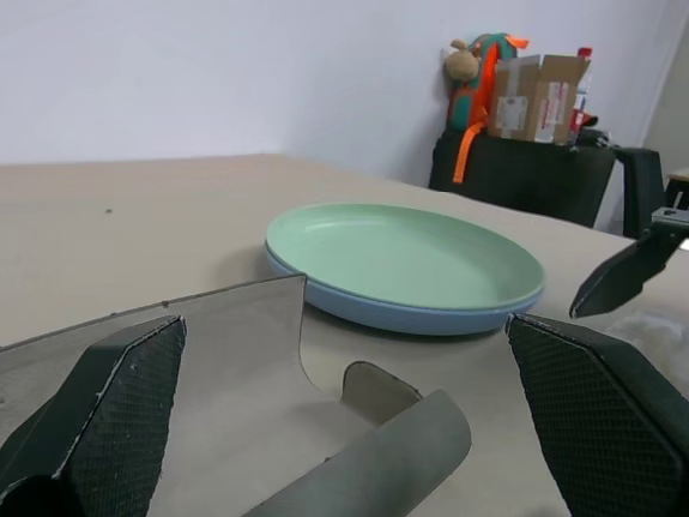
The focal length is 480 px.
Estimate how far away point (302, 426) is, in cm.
19.9
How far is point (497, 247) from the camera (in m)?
0.380
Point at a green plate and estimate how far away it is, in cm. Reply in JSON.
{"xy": [392, 254], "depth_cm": 39.1}
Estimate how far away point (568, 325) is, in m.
0.087
